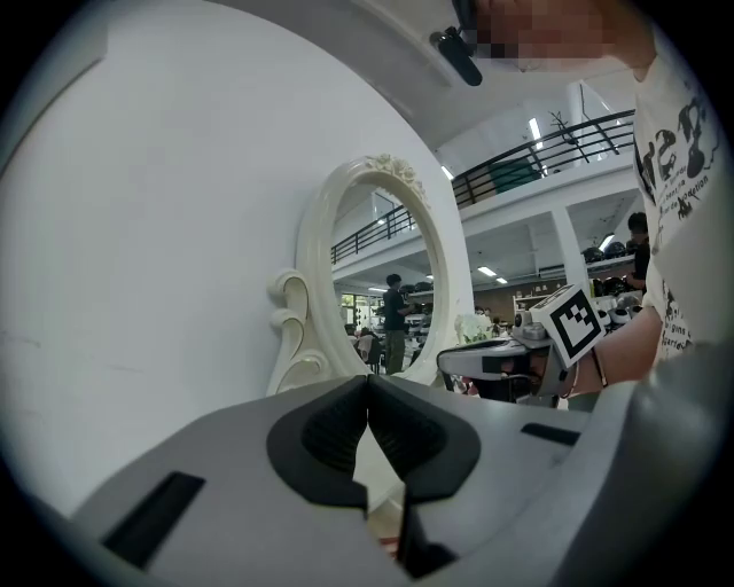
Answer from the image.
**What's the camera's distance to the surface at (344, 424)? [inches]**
I'd estimate 3.1 in.

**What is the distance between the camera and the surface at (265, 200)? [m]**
0.286 m.

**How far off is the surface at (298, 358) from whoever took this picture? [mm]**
The camera is 248 mm from the surface at (298, 358).

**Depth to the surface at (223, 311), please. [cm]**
Approximately 22.7 cm.

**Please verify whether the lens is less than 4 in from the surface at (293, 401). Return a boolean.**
true

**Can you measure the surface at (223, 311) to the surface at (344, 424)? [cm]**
Just about 26.3 cm.

